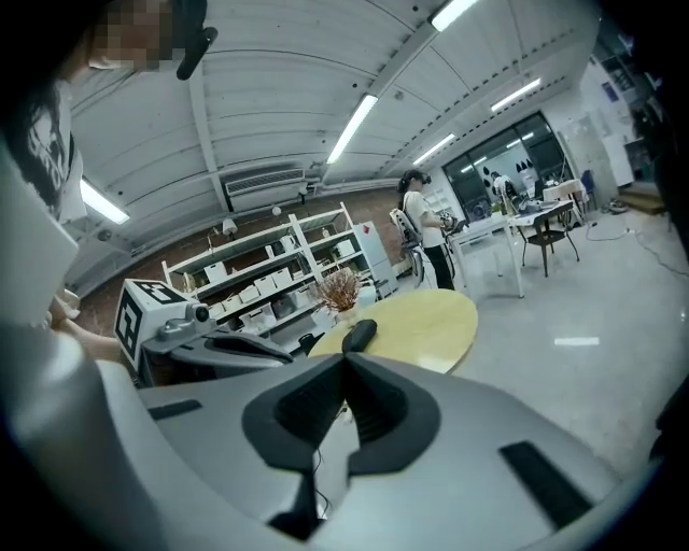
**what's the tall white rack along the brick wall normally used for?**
It's normally used for storing boxes and other items.

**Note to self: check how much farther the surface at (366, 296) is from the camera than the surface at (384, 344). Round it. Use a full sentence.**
How much farther the surface at (366, 296) is than the surface at (384, 344) from the camera: 0.9 m.

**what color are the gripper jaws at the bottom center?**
The gripper jaws are black.

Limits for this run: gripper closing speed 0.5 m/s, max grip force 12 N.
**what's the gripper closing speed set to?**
0.5 m/s

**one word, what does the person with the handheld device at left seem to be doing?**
Demonstrating

